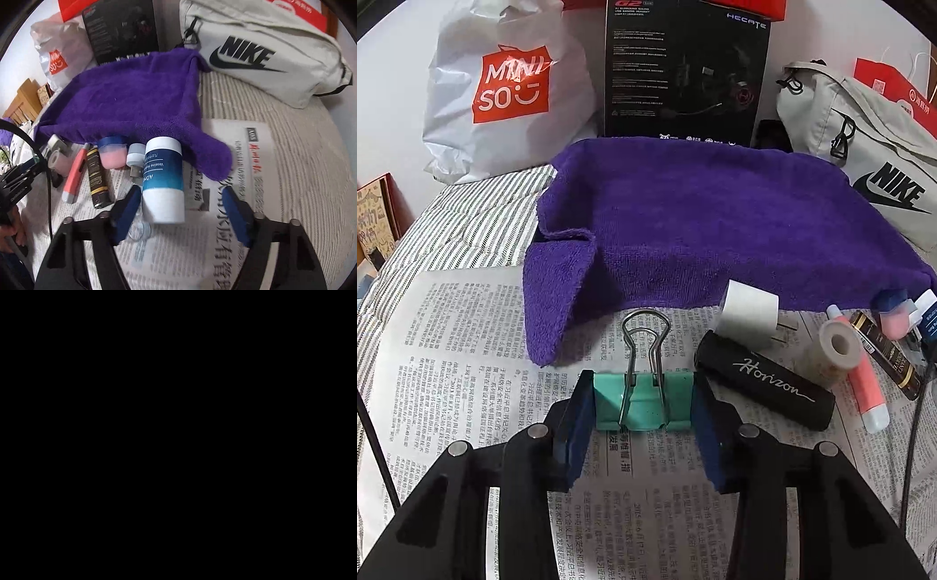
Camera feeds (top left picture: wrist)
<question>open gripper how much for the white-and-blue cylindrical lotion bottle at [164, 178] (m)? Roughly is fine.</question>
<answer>0.03</answer>
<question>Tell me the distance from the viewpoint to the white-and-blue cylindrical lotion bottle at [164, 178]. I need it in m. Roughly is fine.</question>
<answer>0.10</answer>
